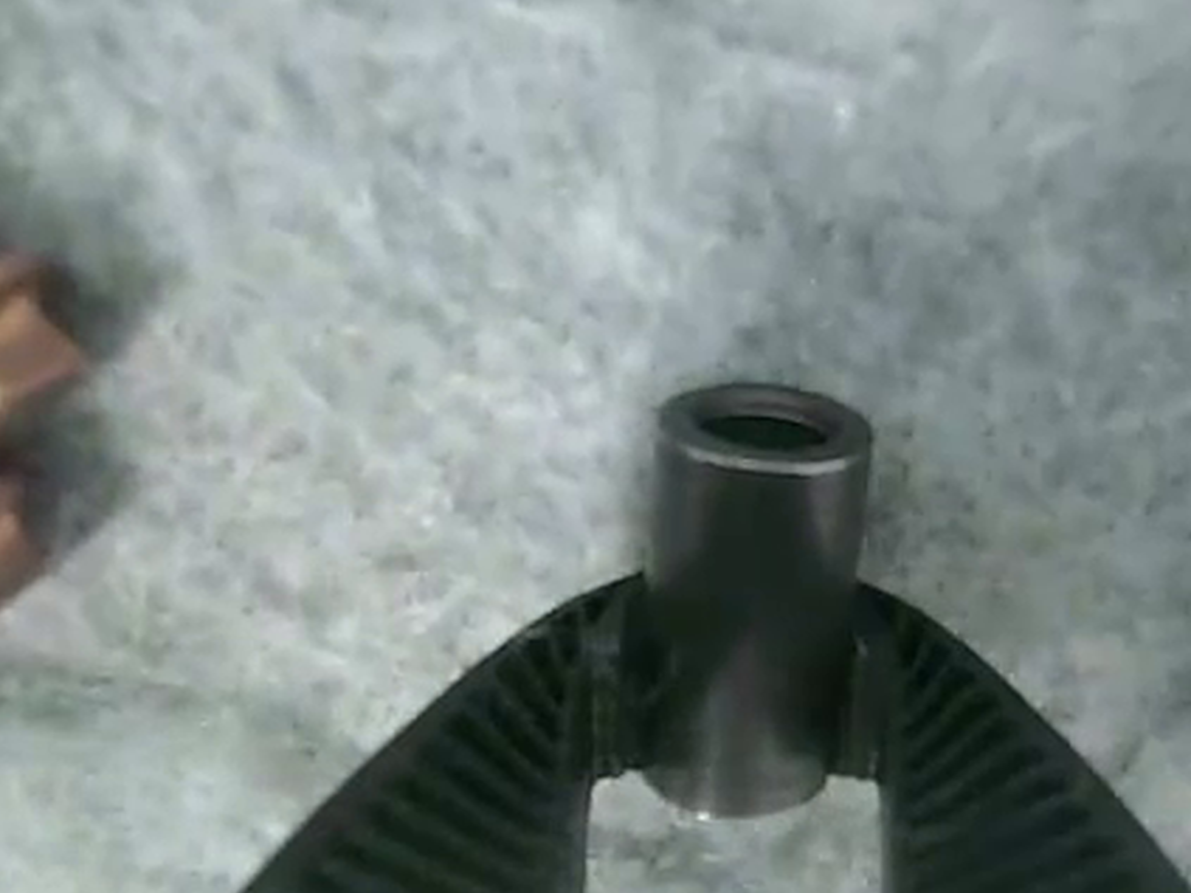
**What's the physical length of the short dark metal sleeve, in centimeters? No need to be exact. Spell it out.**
four centimetres

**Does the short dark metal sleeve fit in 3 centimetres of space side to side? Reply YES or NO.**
YES

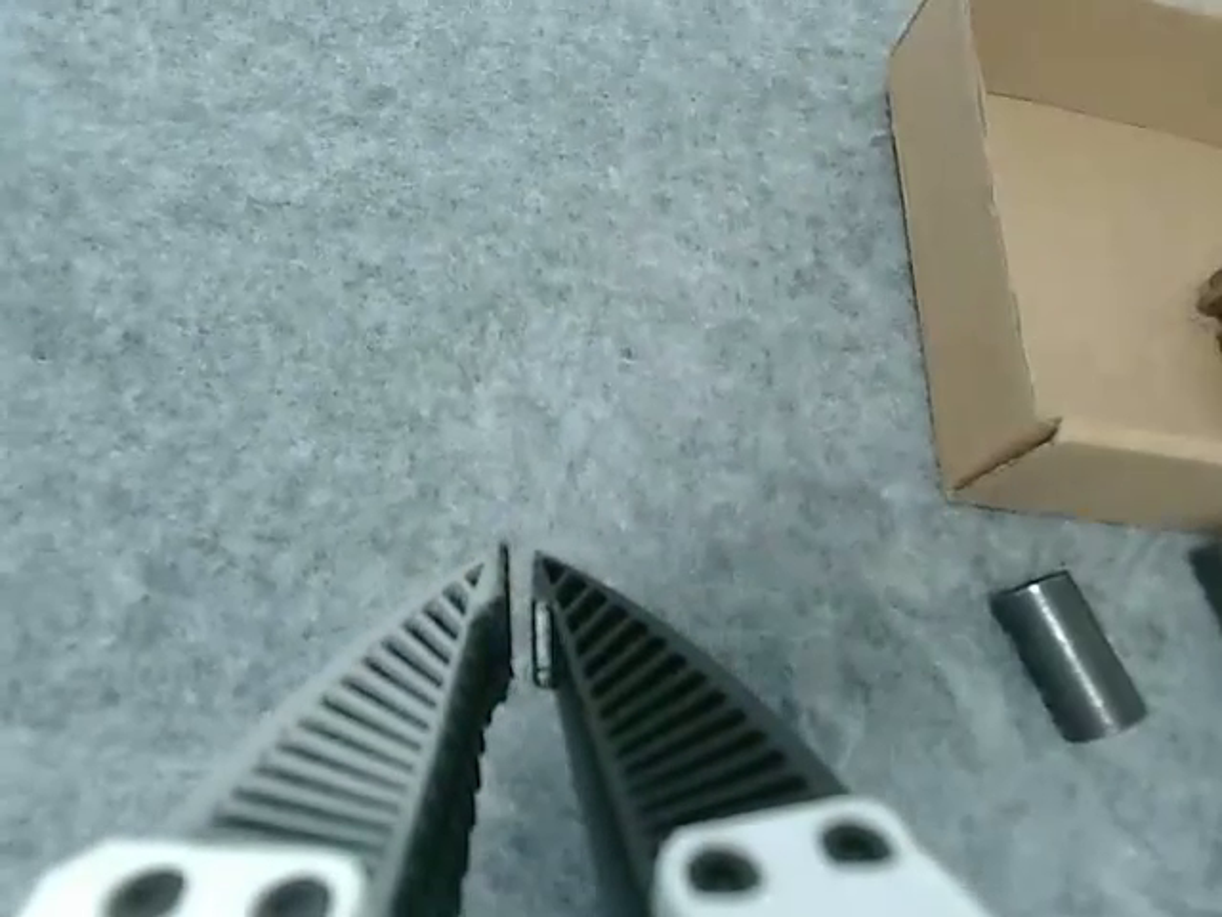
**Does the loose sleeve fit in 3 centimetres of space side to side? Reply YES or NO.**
YES

